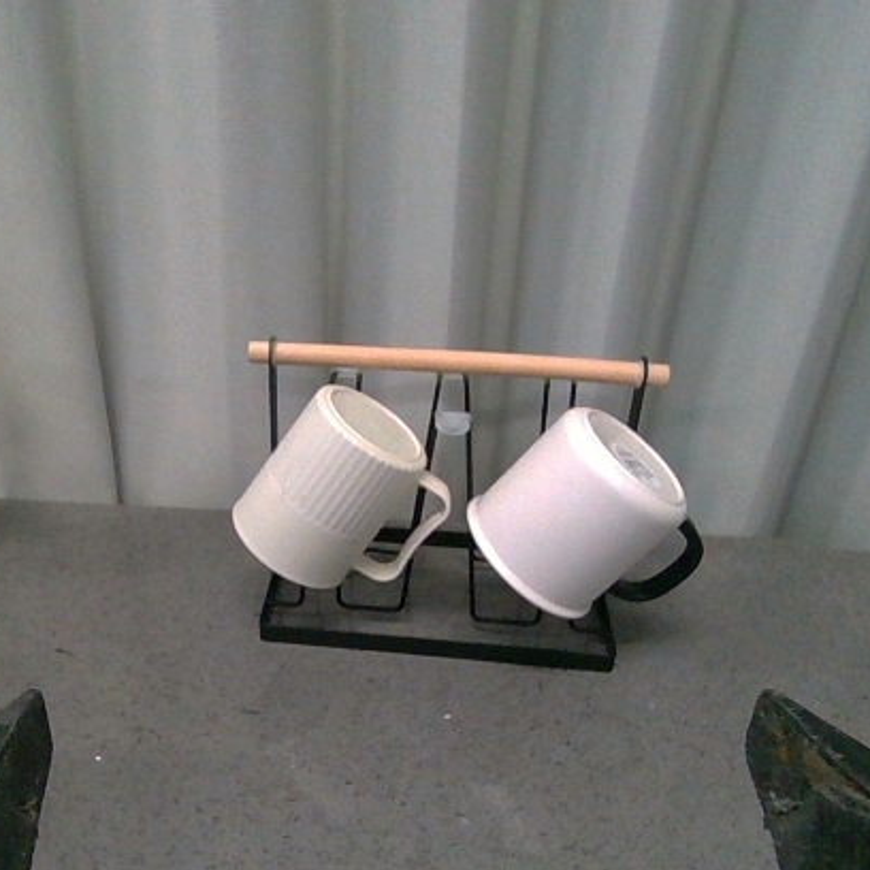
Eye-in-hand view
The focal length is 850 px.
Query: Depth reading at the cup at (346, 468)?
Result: Approximately 46.4cm
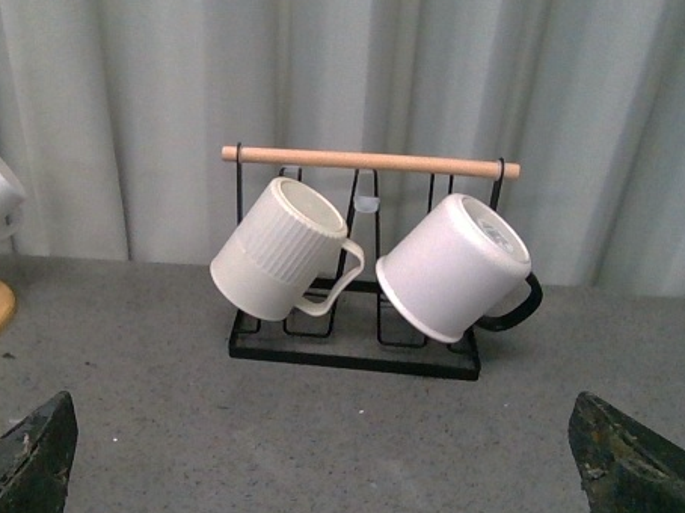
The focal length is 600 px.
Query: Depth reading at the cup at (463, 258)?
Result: Approximately 44.1cm
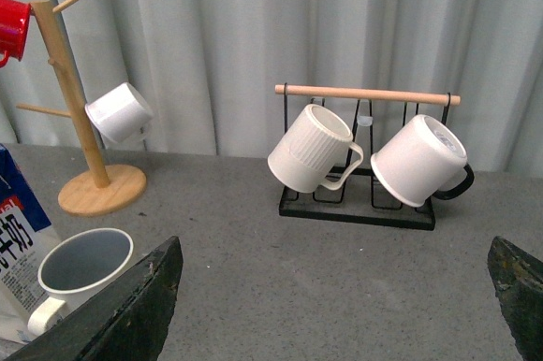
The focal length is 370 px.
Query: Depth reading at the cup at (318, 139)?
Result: Approximately 46.3cm
